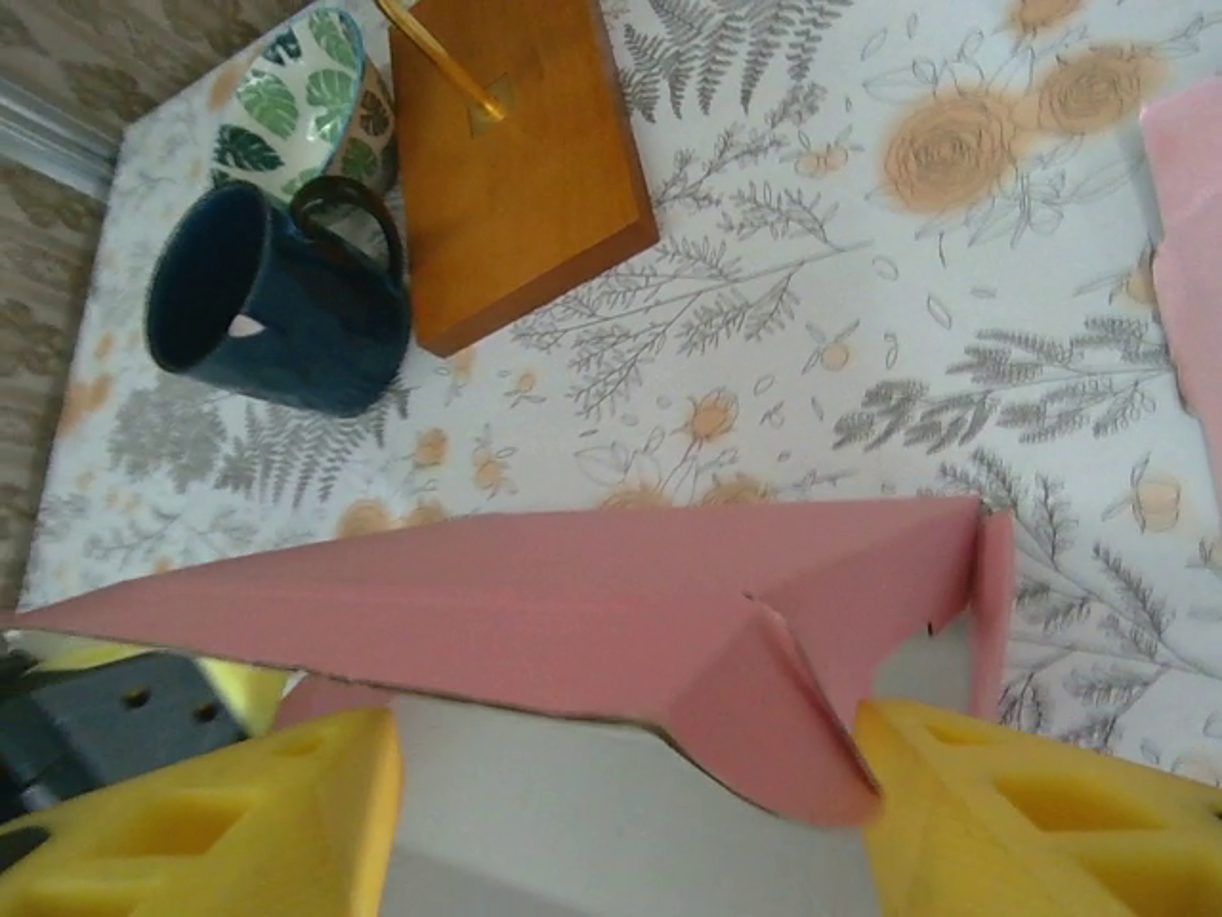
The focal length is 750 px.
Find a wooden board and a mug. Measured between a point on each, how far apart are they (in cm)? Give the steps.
Wooden board: at (527, 205), depth ≈ 32.1 cm
Mug: at (270, 310), depth ≈ 30.1 cm
Offset in the image plane ≈ 11.3 cm
Depth offset = 32.1 - 30.1 = 2.0 cm
Straight-line distance = sqrt(offset in the image plane^2 + depth offset^2) = sqrt(11.3^2 + 2.0^2) = 11.5 cm
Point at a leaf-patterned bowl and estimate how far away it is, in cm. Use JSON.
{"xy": [308, 113], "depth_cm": 42.4}
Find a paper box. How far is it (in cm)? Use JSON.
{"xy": [613, 759], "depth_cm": 25.1}
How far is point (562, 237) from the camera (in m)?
0.306
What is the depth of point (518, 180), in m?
0.328
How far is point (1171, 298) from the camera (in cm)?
19.9
